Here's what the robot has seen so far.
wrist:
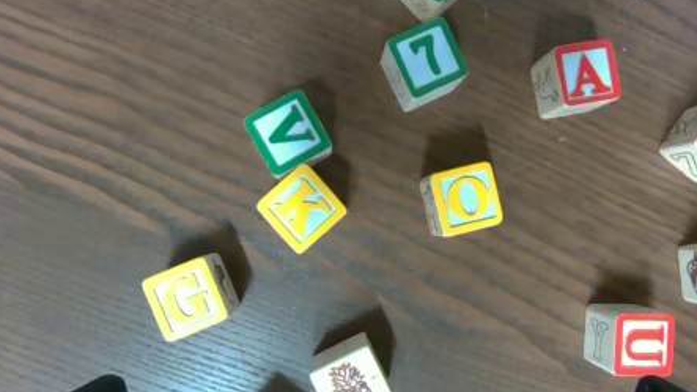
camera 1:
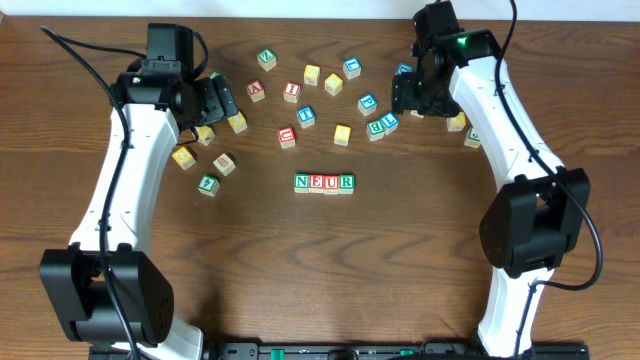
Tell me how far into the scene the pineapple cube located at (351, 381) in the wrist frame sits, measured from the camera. ~22.9 centimetres
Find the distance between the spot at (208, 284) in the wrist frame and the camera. ~22.9 centimetres
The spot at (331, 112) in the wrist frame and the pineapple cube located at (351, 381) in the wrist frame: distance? ~13.2 centimetres
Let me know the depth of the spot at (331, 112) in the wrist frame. ~26.5 centimetres
